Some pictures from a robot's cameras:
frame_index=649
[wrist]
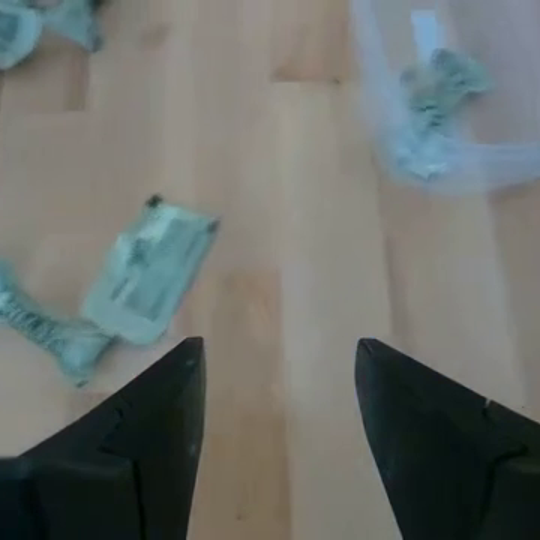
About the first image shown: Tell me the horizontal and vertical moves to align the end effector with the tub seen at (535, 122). 4.9 inches right, then 1.8 inches up
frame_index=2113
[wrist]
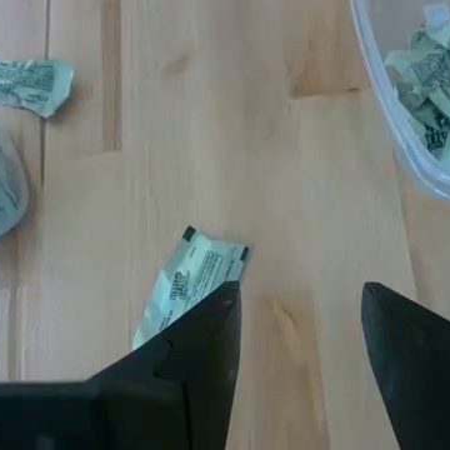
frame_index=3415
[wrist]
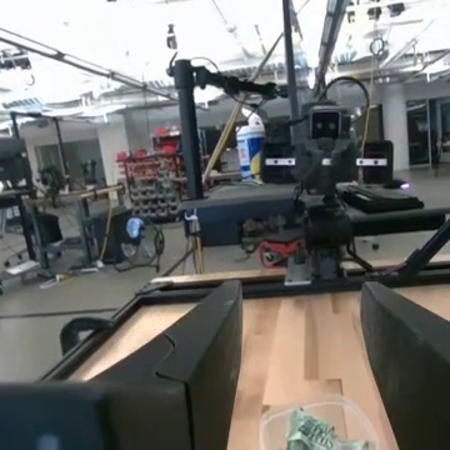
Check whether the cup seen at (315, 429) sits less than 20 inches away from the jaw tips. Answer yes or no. yes
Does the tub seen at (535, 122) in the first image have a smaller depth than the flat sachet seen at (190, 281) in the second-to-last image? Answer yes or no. no
